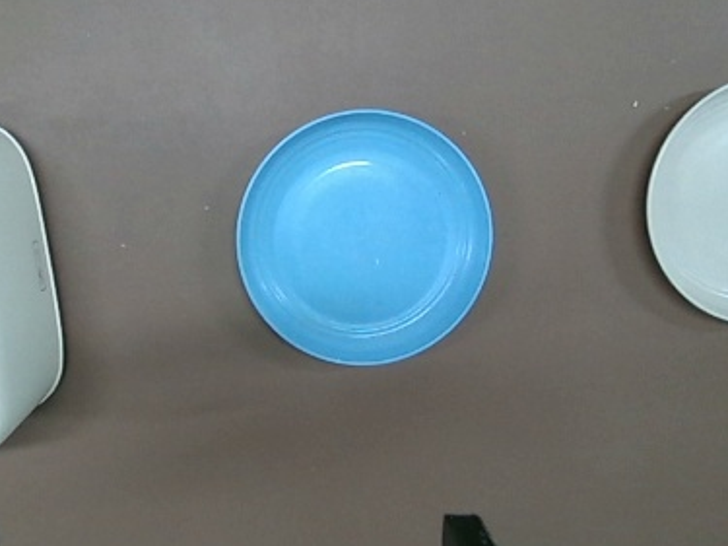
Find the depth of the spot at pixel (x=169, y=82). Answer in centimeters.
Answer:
56.9
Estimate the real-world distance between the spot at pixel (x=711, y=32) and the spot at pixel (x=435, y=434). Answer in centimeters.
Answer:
39.1
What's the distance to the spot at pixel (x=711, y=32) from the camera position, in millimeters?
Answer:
626
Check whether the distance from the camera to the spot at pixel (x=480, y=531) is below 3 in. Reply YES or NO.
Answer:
NO.
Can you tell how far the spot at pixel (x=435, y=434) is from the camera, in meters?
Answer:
0.644
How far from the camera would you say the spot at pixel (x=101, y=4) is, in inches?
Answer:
21.7
